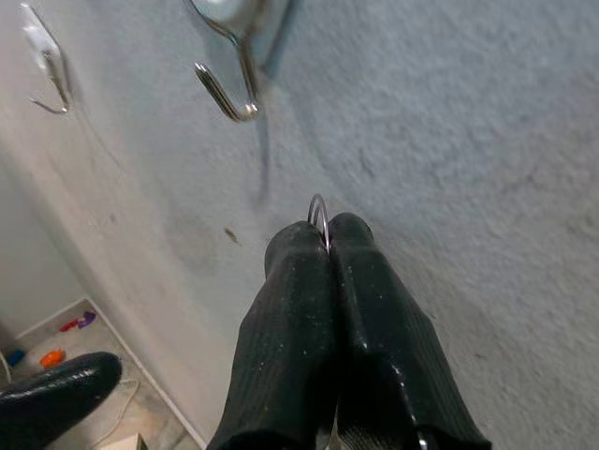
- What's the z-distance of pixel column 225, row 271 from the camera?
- Roughly 0.209 metres from the viewpoint.
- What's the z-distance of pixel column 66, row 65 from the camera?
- Roughly 0.247 metres from the viewpoint.
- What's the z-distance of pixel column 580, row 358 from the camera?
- Roughly 0.080 metres from the viewpoint.
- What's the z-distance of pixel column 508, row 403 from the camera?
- Roughly 0.099 metres from the viewpoint.
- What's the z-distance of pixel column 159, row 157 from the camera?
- Roughly 0.196 metres from the viewpoint.
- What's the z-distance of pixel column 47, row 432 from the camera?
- Roughly 0.143 metres from the viewpoint.
